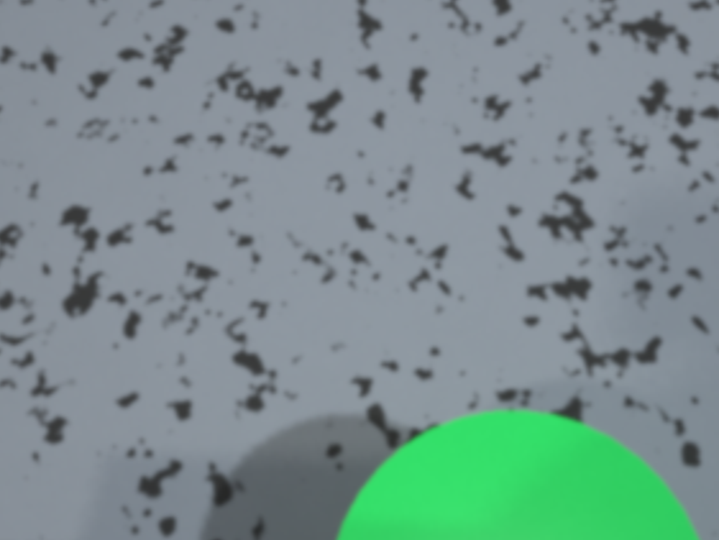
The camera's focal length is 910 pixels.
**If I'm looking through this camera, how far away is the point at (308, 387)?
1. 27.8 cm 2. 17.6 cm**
2

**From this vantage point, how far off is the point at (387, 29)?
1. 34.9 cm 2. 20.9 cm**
2

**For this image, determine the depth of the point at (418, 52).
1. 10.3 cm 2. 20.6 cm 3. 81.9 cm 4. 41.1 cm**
2

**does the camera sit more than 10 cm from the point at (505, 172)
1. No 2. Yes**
2

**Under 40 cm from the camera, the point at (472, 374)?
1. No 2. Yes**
2

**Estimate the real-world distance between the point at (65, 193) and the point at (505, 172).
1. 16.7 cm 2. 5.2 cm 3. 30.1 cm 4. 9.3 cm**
4

